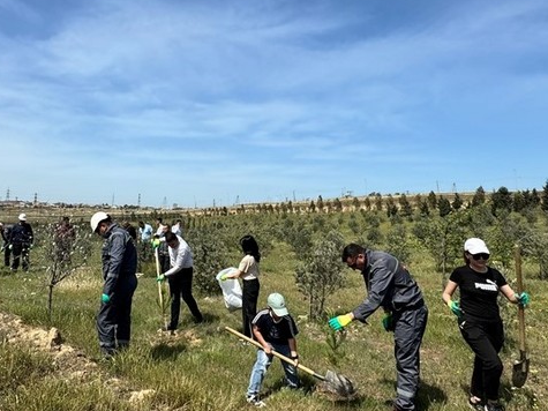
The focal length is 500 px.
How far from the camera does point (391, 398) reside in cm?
638

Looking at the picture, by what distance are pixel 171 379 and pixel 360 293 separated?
10219 mm

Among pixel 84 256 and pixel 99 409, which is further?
pixel 84 256

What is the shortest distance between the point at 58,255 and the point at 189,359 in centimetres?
409

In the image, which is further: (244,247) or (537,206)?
(537,206)

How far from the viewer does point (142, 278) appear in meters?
16.2

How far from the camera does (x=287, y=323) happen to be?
607 centimetres

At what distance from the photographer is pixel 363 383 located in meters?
6.91

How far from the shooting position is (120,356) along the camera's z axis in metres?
6.23

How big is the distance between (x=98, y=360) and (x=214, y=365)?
5.37 feet

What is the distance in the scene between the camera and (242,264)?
26.9ft

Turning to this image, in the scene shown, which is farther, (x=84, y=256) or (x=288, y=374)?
(x=84, y=256)

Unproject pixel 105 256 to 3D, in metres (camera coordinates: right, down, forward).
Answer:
(-2.33, 0.72, 6.66)

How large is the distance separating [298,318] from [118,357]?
570 cm

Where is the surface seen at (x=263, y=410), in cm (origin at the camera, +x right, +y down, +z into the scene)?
(-12, 219, 517)

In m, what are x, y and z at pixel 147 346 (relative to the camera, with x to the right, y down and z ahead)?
(-1.89, 2.11, 7.14)

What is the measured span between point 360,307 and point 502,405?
2472 mm

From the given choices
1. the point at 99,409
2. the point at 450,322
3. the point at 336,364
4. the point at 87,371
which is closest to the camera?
the point at 99,409

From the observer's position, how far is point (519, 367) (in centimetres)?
638

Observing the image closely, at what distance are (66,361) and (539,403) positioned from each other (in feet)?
20.0

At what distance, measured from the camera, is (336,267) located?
11.7 m

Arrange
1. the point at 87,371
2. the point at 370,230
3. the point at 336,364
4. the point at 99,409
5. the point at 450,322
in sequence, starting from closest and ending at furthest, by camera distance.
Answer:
1. the point at 99,409
2. the point at 87,371
3. the point at 336,364
4. the point at 450,322
5. the point at 370,230

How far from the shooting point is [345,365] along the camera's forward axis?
7.66 m
